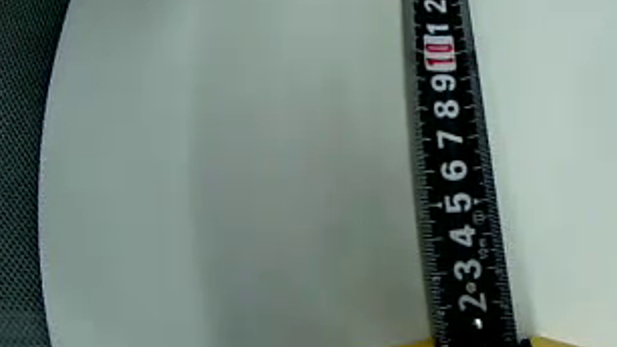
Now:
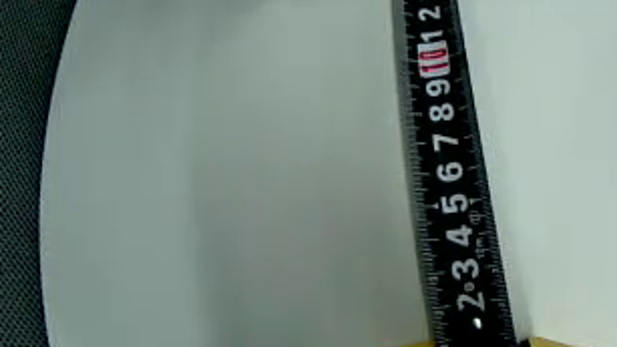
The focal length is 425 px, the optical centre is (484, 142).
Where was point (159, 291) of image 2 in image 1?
[152, 225]
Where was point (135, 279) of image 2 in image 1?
[129, 215]
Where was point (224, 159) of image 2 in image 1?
[224, 91]
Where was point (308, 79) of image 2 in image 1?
[310, 13]
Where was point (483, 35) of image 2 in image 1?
out of view
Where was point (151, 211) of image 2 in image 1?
[149, 146]
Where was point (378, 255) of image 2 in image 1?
[371, 179]
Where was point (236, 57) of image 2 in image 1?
out of view
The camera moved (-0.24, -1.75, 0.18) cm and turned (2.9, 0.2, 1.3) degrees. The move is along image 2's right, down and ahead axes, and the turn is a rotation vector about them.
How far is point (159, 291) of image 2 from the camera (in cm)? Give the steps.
Match in image 1: (152, 225)
Lens distortion: too large to triangulate
Estimated depth ≈ 12.9 cm
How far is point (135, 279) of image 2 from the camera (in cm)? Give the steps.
Match in image 1: (129, 215)
Lens distortion: too large to triangulate
Estimated depth ≈ 13.0 cm
